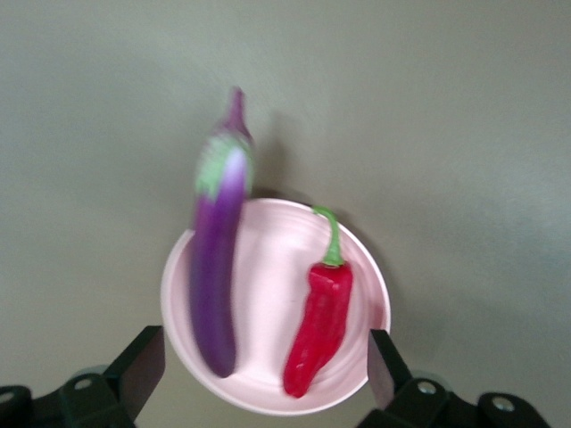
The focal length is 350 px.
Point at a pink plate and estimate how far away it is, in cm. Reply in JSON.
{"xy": [282, 238], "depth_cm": 30.0}
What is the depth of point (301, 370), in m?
0.290
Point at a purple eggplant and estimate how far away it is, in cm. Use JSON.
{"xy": [225, 164], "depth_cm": 23.0}
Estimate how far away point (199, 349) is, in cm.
30.4
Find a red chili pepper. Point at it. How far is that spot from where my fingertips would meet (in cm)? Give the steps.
Where the fingertips would meet: pixel (266, 348), depth ≈ 16.4 cm
Red chili pepper: pixel (318, 341), depth ≈ 27.7 cm
Ahead = object depth - fingertip depth = 27.7 - 16.4 = 11.3 cm
Right of the fingertips ≈ 3.4 cm
Down from the fingertips ≈ 3.7 cm
Distance = sqrt(ahead^2 + right^2 + down^2) = sqrt(11.3^2 + 3.4^2 + 3.7^2) = 12.4 cm
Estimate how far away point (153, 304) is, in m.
0.346
